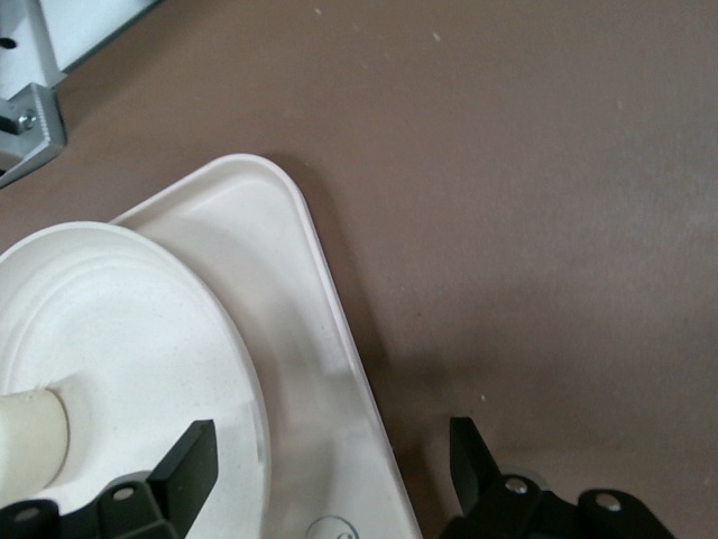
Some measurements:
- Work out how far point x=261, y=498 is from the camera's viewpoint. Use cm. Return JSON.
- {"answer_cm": 18.0}
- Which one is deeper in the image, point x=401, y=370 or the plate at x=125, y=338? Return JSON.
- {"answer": "plate at x=125, y=338"}
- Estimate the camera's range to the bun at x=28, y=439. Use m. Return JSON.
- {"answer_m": 0.208}
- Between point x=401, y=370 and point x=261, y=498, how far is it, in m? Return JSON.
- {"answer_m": 0.080}
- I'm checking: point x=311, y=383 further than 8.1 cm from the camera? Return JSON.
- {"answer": true}
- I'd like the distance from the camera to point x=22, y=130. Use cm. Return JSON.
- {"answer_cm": 23.9}
